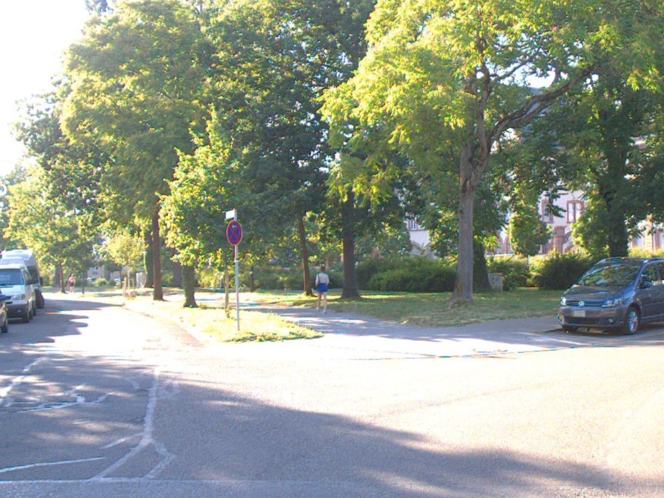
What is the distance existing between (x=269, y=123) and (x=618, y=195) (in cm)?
1648

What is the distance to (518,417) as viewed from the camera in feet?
33.0

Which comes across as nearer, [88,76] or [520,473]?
[520,473]

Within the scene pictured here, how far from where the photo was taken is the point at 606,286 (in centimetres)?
2283

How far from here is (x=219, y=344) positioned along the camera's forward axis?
23399 mm

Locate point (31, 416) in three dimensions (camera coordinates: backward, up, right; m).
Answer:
(-11.05, -1.72, -3.21)

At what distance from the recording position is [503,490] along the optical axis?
6782 mm

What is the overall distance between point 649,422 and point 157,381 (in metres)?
7.19

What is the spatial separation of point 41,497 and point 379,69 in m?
18.7

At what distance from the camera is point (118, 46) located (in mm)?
42757

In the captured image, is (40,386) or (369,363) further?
(369,363)

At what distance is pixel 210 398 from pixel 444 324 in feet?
45.0

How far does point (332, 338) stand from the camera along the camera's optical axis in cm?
2355

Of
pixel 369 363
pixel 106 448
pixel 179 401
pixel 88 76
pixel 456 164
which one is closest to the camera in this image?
pixel 106 448

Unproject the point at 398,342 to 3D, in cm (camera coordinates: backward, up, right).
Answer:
(-2170, -191, 144)

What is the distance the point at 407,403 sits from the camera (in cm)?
1121

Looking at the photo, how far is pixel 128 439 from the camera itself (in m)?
9.28

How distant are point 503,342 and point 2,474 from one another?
1394cm

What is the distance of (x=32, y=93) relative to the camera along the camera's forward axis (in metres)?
55.8

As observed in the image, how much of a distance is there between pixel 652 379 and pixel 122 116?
1429 inches

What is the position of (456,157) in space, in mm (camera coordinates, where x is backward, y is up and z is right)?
(-35390, 3057, 4371)

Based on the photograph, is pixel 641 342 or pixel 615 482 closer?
pixel 615 482

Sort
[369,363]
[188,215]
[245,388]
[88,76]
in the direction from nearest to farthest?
[245,388]
[369,363]
[188,215]
[88,76]
